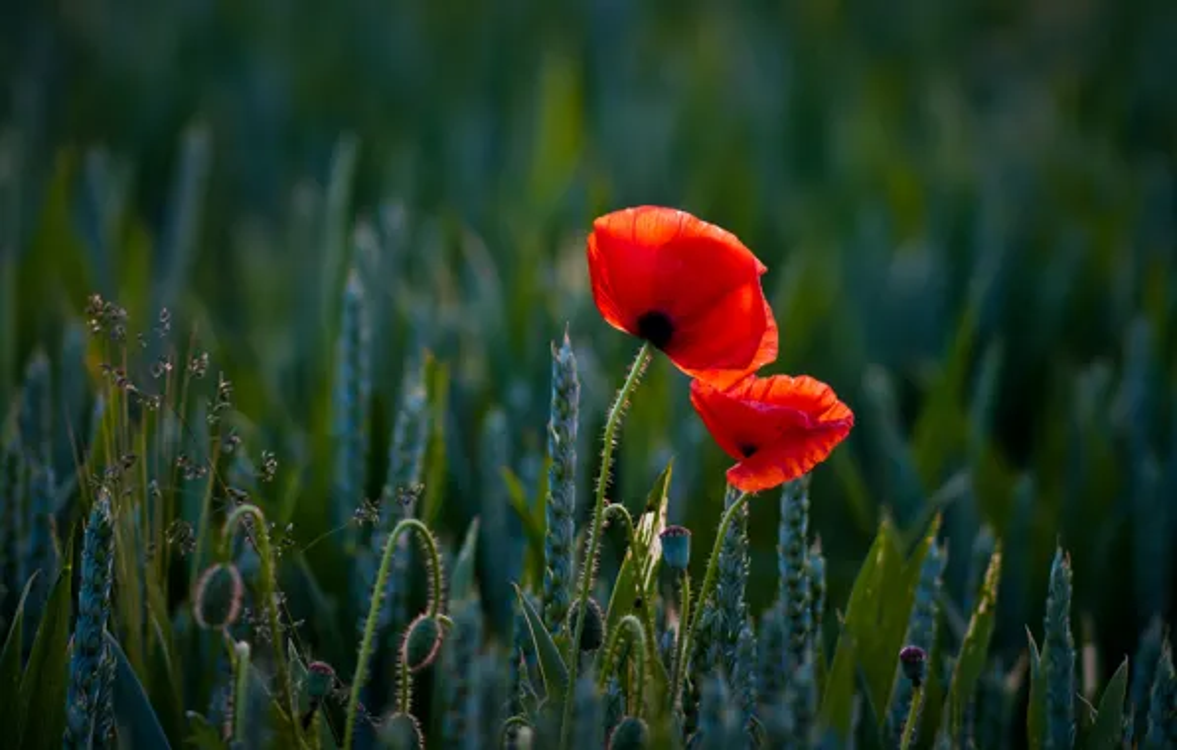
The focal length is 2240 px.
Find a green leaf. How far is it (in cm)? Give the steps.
Pixel: (644, 579)
Opposite edges: (646, 701), (666, 464)
Apparent size = sqrt((666 - 646)^2 + (701 - 464)^2) = 238 px
Physical size: about 7.9 cm
Depth = focal length * physical size / apparent size = 2240 * 7.9 / 238 = 74.4 cm
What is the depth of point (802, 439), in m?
0.686
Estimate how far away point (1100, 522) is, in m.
1.086
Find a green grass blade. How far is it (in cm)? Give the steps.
Pixel: (873, 626)
Opposite edges: (838, 735), (935, 522)
Apparent size = sqrt((935 - 838)^2 + (735 - 522)^2) = 234 px
Physical size: about 8.5 cm
Depth = focal length * physical size / apparent size = 2240 * 8.5 / 234 = 81.4 cm
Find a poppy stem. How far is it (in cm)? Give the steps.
Pixel: (704, 599)
Opposite edges: (672, 707), (741, 494)
Apparent size = sqrt((741 - 672)^2 + (707 - 494)^2) = 224 px
Physical size: about 7.0 cm
Depth = focal length * physical size / apparent size = 2240 * 7.0 / 224 = 70.0 cm
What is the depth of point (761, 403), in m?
0.692
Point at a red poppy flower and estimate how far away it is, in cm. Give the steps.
Pixel: (682, 291)
Opposite edges: (595, 222), (771, 360)
Apparent size = sqrt((771 - 595)^2 + (360 - 222)^2) = 224 px
Physical size: about 6.9 cm
Depth = focal length * physical size / apparent size = 2240 * 6.9 / 224 = 69.0 cm
